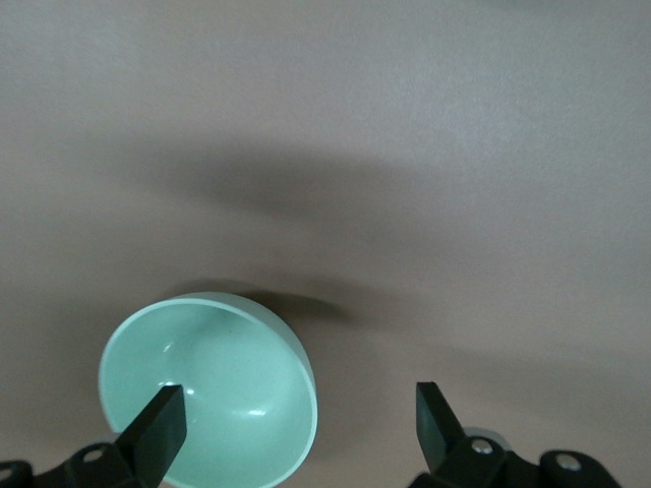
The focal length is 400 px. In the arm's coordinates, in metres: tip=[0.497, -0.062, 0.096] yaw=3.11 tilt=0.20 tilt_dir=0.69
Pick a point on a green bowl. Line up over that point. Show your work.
Green bowl: pixel (238, 361)
Going straight down, the gripper lands at: (332, 299)
Error right in the picture ≈ -0.066 m
Error up in the picture ≈ -0.047 m
Picture right, in the arm's axes = (cos(yaw), sin(yaw)) = (cos(3.11), sin(3.11)) = (-1.000, 0.032)
Picture up, in the arm's axes = (-sin(yaw), cos(yaw)) = (-0.032, -1.000)
Move = error right × picture right + error up × picture up = -0.066 × (-1.000, 0.032) + (-0.047) × (-0.032, -1.000) = (0.068, 0.045) m
New position = tip + move = (0.497, -0.062) + (0.068, 0.045) = (0.565, -0.017) m
Distance to move = √(0.068² + 0.045²) = 0.082 m
Lined up to begin with (within 0.02 m)? 0.082 ≥ 0.02, so no
